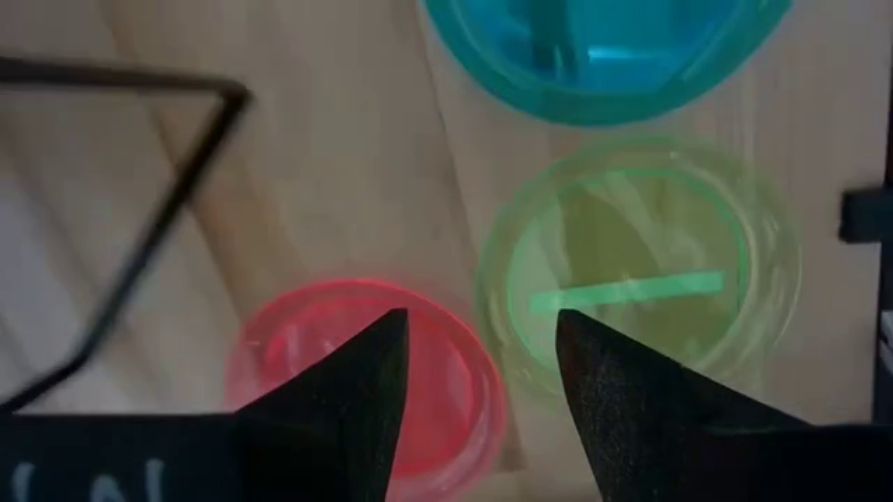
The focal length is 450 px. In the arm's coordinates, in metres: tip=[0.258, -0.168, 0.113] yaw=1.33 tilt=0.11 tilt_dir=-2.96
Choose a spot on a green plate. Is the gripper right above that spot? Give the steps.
Green plate: pixel (639, 271)
Spot straight below the gripper: (482, 232)
Error right in the image ≈ 0.082 m
Error up in the image ≈ -0.020 m
Image right, in the arm's axes = (cos(yaw), sin(yaw)) = (cos(1.33), sin(1.33)) = (0.238, 0.971)
Image up, in the arm's axes = (-sin(yaw), cos(yaw)) = (-0.971, 0.238)
Move = error right * image right + error up * image up = 0.082 * (0.238, 0.971) + (-0.020) * (-0.971, 0.238) = (0.039, 0.075) m
New position = tip + move = (0.258, -0.168) + (0.039, 0.075) = (0.297, -0.093) m
Distance to move = sqrt(0.039^2 + 0.075^2) = 0.085 m
Lined up (within 0.02 m)? 0.085 >= 0.02, so no
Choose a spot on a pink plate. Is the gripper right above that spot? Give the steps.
Pink plate: pixel (449, 395)
Spot straight below the gripper: (482, 232)
Error right in the image ≈ -0.017 m
Error up in the image ≈ -0.098 m
Image right, in the arm's axes = (cos(yaw), sin(yaw)) = (cos(1.33), sin(1.33)) = (0.238, 0.971)
Image up, in the arm's axes = (-sin(yaw), cos(yaw)) = (-0.971, 0.238)
Move = error right * image right + error up * image up = -0.017 * (0.238, 0.971) + (-0.098) * (-0.971, 0.238) = (0.091, -0.040) m
New position = tip + move = (0.258, -0.168) + (0.091, -0.040) = (0.349, -0.208) m
Distance to move = sqrt(0.091^2 + (-0.040)^2) = 0.099 m
Lined up (within 0.02 m)? 0.099 >= 0.02, so no
